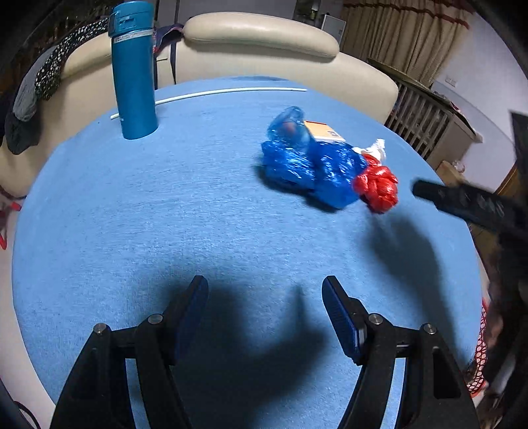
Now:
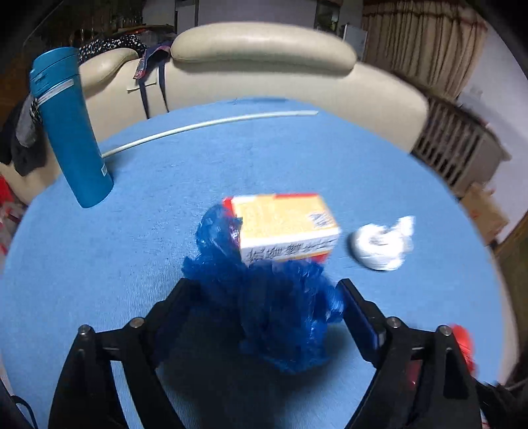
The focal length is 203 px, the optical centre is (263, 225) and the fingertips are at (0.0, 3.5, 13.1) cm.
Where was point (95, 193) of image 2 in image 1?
[146, 127]
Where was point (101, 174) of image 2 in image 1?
[154, 113]
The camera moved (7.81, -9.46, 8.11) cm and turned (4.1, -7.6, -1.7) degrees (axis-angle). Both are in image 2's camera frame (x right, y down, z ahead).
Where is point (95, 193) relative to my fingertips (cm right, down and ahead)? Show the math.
Same point in image 1: (146, 127)
Lens distortion: too large to triangulate
Depth ≈ 19.7 cm
Right of the camera ≈ -22.1 cm
Down from the camera ≈ -4.2 cm
From the fingertips = (right, down, depth) − fingertips = (-22.1, -4.2, 19.7) − (0.0, 3.5, 13.1) = (-22.1, -7.7, 6.6) cm
Between the fingers? no
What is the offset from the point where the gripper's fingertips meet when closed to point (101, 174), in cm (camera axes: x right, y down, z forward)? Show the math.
Same point in image 1: (154, 113)
Lens distortion: too large to triangulate
Depth ≈ 19.8 cm
Right of the camera ≈ -21.4 cm
Down from the camera ≈ -6.7 cm
From the fingertips = (right, down, depth) − fingertips = (-21.4, -6.7, 19.8) − (0.0, 3.5, 13.1) = (-21.4, -10.2, 6.7) cm
Between the fingers? no
